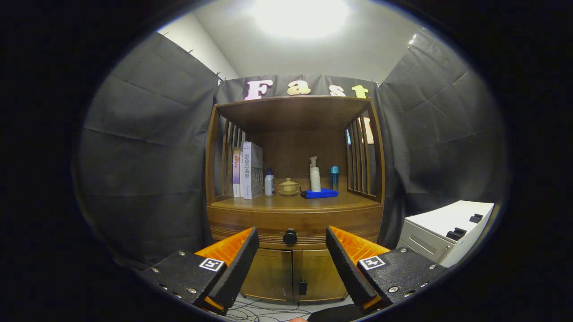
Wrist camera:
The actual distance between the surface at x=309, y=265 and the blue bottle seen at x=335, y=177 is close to 42.7 centimetres.
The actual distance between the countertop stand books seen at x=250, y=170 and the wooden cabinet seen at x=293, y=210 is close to 25.1 centimetres.
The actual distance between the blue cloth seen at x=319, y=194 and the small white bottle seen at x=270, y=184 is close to 20.7 centimetres.
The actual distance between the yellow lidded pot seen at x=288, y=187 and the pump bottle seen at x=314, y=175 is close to 13.4 centimetres.
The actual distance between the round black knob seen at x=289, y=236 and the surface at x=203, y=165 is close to 95.7 centimetres.
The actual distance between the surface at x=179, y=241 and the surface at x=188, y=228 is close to 14.3 centimetres.
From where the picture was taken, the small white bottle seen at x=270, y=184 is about 60.2 centimetres away.
